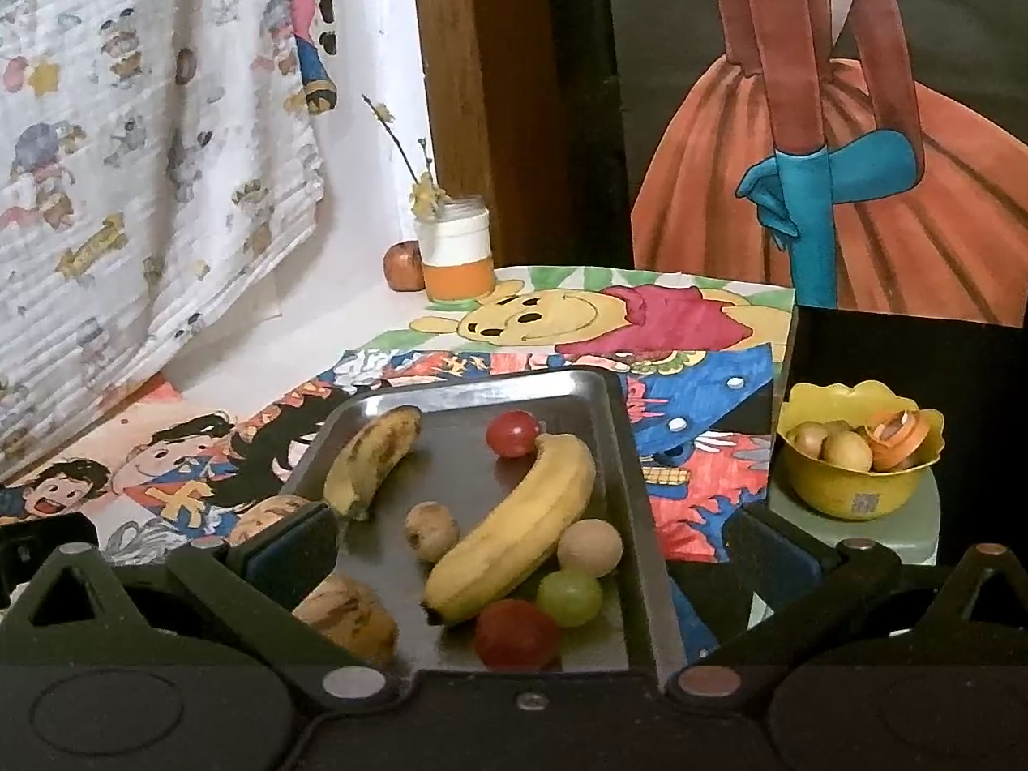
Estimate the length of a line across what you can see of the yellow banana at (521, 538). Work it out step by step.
True size ≈ 3.1 cm
Endpoints: (490, 513), (546, 559)
Size in the image = √((546 − 490)² + (559 − 513)²) = 72 px
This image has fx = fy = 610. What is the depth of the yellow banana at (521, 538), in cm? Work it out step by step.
Depth = focal length × true size / size in the image = 610 × 3.1 / 72 = 26.3 cm
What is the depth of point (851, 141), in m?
0.664
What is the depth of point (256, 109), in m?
0.503
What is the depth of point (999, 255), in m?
0.618
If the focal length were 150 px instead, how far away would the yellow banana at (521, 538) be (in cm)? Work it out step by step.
Depth = focal length × true size / size in the image = 150 × 3.1 / 72 = 6.5 cm
